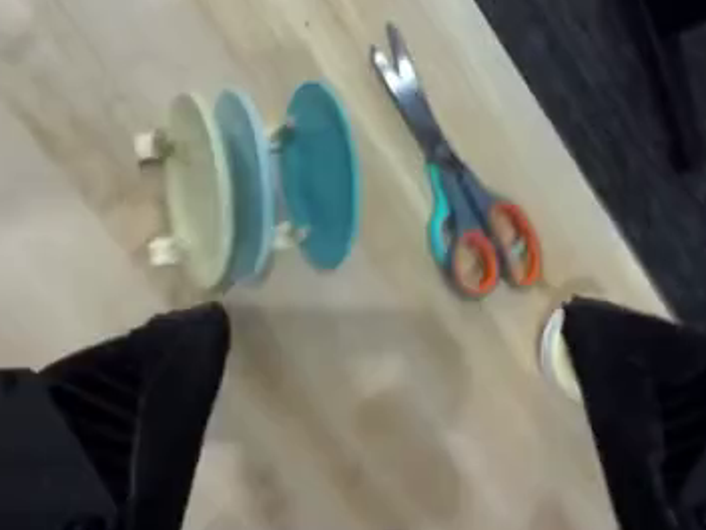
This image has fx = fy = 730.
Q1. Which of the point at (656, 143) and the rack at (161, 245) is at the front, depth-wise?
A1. The rack at (161, 245)

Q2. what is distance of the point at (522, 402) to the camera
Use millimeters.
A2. ~570 mm

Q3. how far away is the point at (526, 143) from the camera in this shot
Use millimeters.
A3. ~567 mm

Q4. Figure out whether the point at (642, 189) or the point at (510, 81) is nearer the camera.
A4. The point at (510, 81)

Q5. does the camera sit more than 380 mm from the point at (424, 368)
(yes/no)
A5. Yes

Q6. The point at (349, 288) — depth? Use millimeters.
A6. ~528 mm

